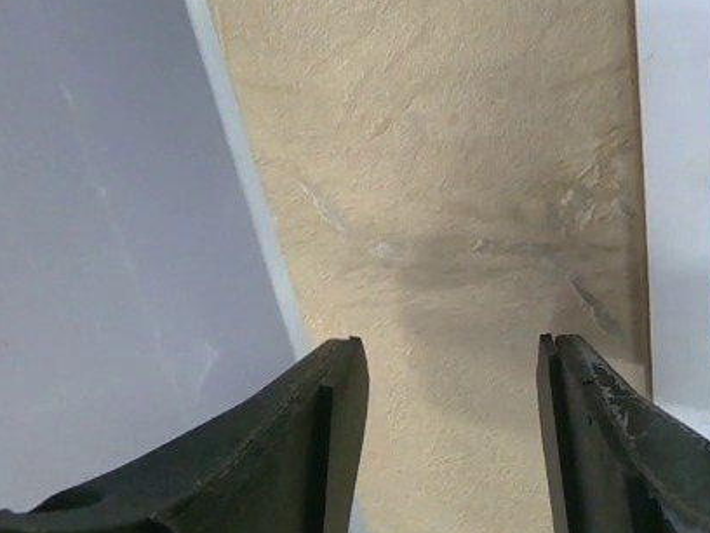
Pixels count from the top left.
distance the surface at x=223, y=26 and the surface at x=698, y=371
Measure in metres. Number only.
0.118
distance the surface at x=676, y=84 and the surface at x=402, y=277
Measure in metres. Number only.
0.074
distance the surface at x=129, y=350 and the surface at x=500, y=169
Measure in metres. Number only.
0.124
Find the depth of the surface at x=402, y=277. Measure in metres. Number only.
0.165
Estimate the camera's range to the surface at x=676, y=84. Measure in metres. Number only.
0.112
How far away does the surface at x=315, y=342 sit from the point where this was shot? Measure in metres. Number only.
0.190
